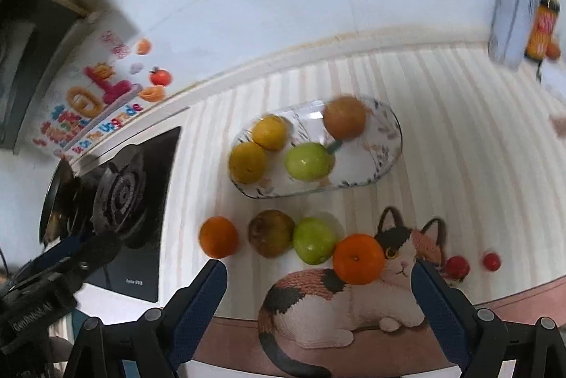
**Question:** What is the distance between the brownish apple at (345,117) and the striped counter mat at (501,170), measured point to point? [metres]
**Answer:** approximately 0.252 m

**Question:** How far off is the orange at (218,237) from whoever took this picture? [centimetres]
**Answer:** approximately 33.6 cm

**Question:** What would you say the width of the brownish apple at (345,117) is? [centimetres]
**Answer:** approximately 6.2 cm

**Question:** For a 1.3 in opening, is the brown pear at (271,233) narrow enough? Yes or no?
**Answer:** no

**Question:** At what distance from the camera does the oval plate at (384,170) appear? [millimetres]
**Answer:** approximately 325 mm

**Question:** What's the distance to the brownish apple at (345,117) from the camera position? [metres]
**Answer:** approximately 0.331 m

